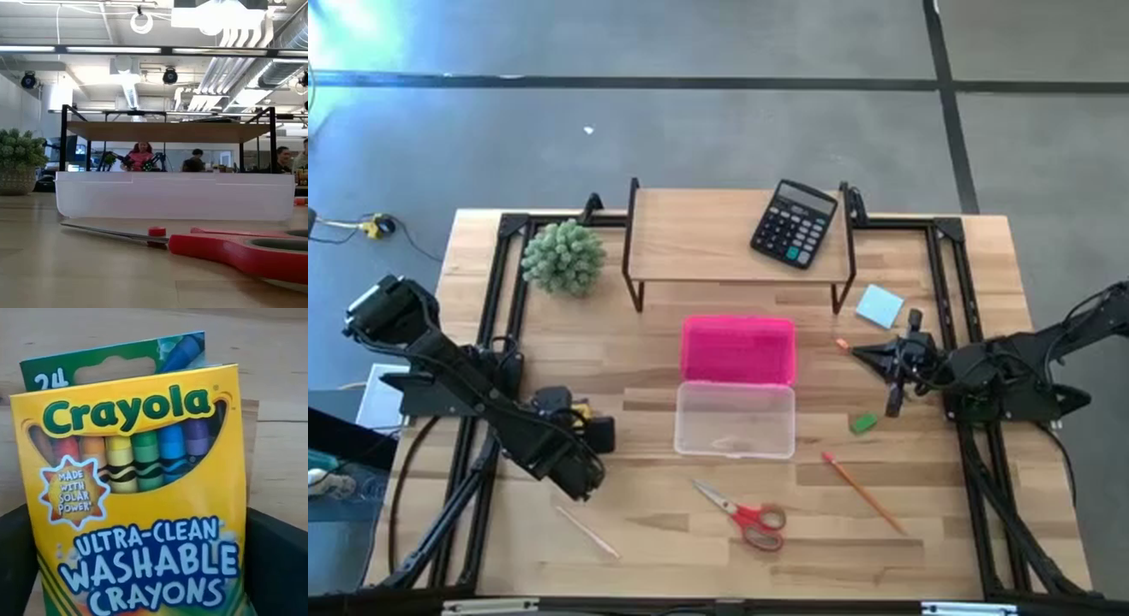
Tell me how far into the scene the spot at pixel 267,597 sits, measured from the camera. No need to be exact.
approximately 85 mm
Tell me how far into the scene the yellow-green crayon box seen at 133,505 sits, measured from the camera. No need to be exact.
approximately 80 mm
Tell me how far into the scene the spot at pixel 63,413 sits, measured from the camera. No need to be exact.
approximately 76 mm
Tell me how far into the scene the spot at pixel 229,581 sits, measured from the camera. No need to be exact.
approximately 85 mm
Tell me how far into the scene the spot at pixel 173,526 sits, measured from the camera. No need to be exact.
approximately 82 mm
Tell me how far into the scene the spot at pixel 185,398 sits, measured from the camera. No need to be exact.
approximately 80 mm
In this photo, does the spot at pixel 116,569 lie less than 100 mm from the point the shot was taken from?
yes
